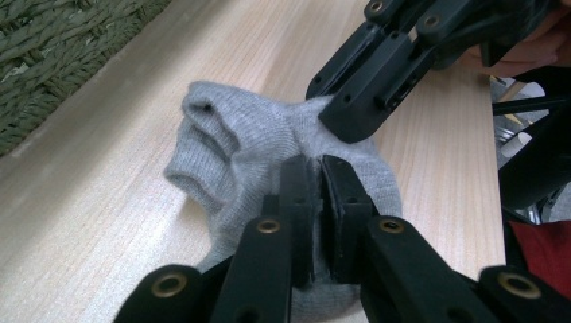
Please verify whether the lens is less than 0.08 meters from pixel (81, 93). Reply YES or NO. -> NO
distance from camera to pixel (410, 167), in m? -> About 0.144 meters.
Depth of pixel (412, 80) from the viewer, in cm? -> Pixel (412, 80) sits about 10.3 centimeters away.
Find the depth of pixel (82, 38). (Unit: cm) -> Close to 11.0 centimeters.
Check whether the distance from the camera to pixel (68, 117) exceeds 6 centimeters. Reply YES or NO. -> YES
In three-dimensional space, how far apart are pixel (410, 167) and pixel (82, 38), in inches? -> Best guess: 6.0 inches.
